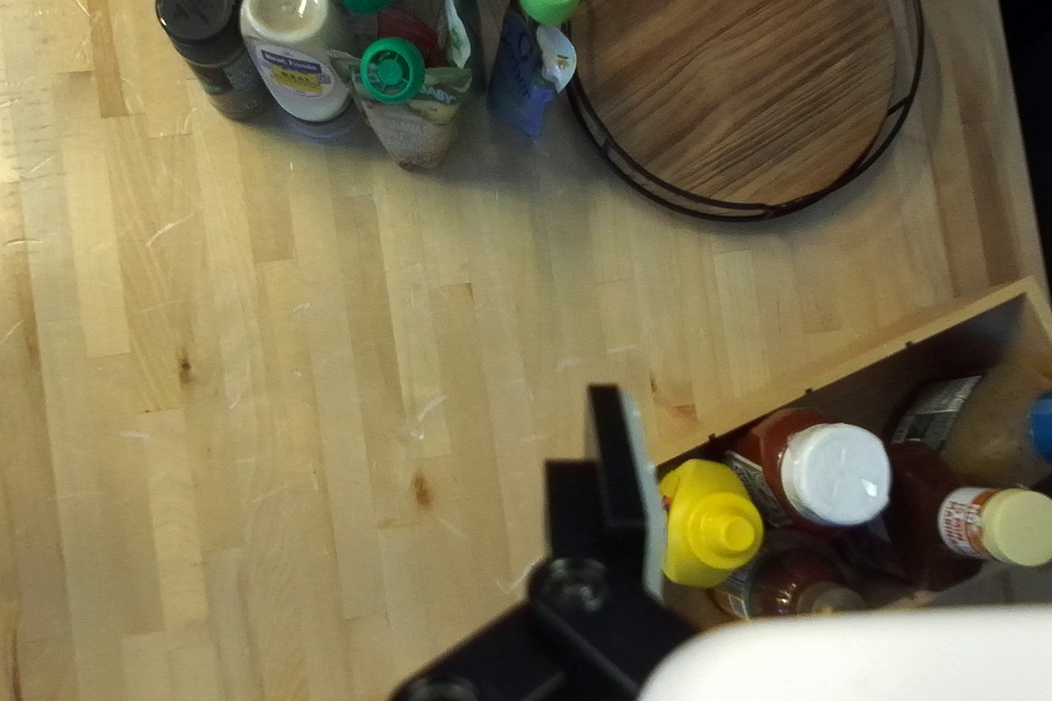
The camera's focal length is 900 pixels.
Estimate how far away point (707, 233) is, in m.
0.622
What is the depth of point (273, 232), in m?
0.597
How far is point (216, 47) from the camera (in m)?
0.500
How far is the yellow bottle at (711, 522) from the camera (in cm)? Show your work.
Actual size ≈ 6.6 cm
Endpoints: (709, 461), (715, 586)
Size in pixels = √((715 - 709)² + (586 - 461)²) = 125 px
Depth = focal length · actual size / size in pixels = 900 · 6.6 / 125 = 47.5 cm
